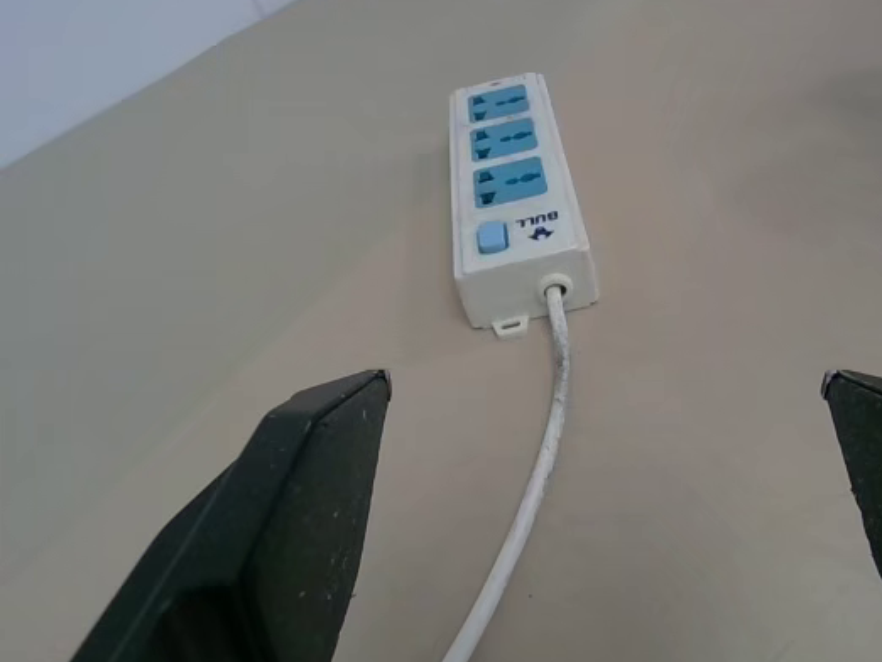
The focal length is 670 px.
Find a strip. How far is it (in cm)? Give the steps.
Location: (516, 191)
Edge pixels: (452, 221), (573, 189)
Span in pixels = sqrt((573 - 452)**2 + (221 - 189)**2) = 125 px
True span ~ 5.3 cm
Distance = focal length * true span / span in pixels = 670 * 5.3 / 125 = 28.4 cm
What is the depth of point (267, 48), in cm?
57.1
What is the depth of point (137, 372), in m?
0.308
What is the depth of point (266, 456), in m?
0.070
